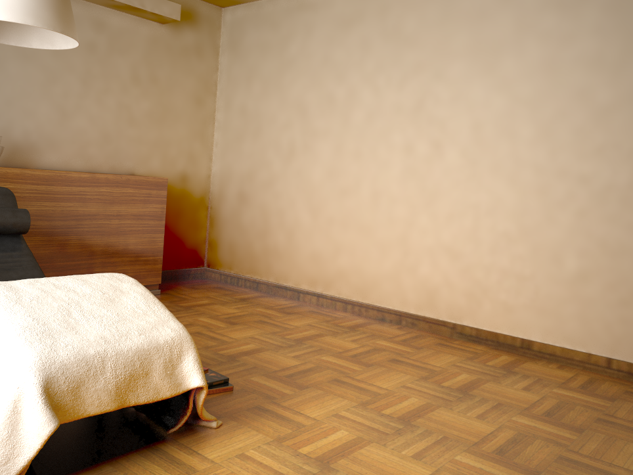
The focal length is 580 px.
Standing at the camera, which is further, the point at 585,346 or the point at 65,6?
the point at 585,346

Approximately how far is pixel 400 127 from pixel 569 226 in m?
1.30

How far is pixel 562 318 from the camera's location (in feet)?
11.0

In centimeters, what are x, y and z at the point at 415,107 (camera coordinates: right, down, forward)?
(68, -89, 392)

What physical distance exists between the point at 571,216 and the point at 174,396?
2.42 meters

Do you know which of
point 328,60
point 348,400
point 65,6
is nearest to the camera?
point 65,6

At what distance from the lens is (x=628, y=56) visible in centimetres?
307

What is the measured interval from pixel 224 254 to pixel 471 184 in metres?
2.40

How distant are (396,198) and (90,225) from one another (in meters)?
2.12

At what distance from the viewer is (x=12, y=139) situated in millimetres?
3923

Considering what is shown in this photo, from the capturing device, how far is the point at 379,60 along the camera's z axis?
13.4 ft

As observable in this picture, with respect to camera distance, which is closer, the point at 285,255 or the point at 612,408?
the point at 612,408

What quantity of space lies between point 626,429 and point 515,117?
1.82 m

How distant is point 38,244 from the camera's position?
372 centimetres

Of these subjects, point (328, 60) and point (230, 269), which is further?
point (230, 269)

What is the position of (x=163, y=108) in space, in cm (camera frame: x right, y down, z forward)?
(-129, -109, 481)

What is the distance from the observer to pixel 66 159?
4230mm

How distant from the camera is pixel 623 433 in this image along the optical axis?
244 centimetres

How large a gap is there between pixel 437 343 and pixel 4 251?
2471 millimetres

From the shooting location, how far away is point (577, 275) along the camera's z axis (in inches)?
130

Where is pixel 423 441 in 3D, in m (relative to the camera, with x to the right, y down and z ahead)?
(0.40, 0.75, 2.23)

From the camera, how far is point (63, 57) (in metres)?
4.11

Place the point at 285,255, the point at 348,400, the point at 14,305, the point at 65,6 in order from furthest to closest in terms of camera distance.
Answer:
the point at 285,255 → the point at 348,400 → the point at 65,6 → the point at 14,305
